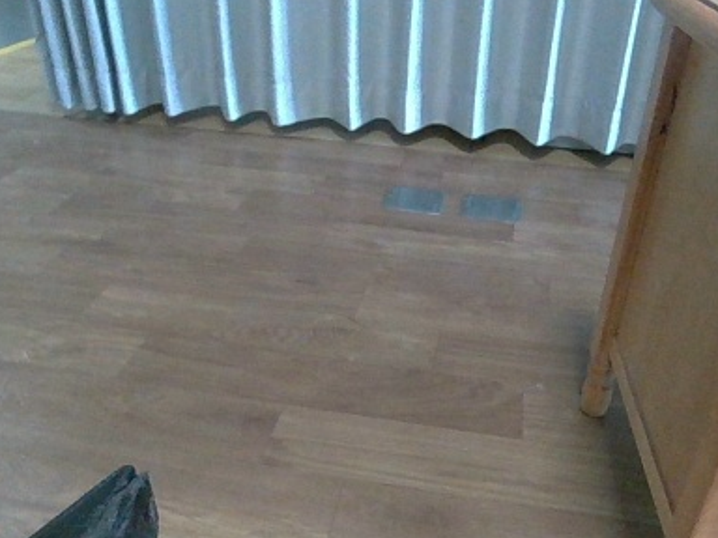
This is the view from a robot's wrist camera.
- Which lies at the greater depth: the spot at (359,12) or the spot at (537,327)?
- The spot at (359,12).
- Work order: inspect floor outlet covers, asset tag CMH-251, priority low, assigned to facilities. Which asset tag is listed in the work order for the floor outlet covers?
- CMH-251
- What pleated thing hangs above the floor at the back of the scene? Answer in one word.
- Curtain
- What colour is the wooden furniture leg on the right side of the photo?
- Orange-brown
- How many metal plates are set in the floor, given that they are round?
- There are two plates, but they are rectangular rather than round.
